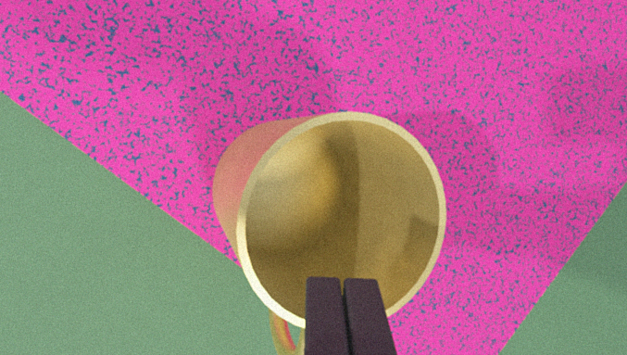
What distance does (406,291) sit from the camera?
17.7 centimetres

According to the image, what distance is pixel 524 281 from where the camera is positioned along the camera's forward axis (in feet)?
1.082

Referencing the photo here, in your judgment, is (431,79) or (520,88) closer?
(431,79)

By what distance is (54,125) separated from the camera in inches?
8.62

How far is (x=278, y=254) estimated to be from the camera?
0.261m

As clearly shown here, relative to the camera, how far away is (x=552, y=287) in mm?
342

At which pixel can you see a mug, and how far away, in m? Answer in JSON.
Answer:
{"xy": [329, 211], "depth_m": 0.269}

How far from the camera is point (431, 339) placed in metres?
0.309

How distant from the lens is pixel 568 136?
12.90 inches

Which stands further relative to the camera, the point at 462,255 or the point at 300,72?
the point at 462,255

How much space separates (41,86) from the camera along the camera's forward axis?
0.707ft

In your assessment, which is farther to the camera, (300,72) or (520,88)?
(520,88)

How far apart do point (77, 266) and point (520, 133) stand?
305 millimetres

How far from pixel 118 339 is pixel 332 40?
0.727ft

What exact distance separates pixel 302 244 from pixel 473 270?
136 mm

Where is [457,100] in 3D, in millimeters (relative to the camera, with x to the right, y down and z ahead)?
(97, -52, 294)

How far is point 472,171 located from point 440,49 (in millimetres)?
87

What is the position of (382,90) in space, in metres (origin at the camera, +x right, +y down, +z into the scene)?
(0.044, -0.056, 0.277)
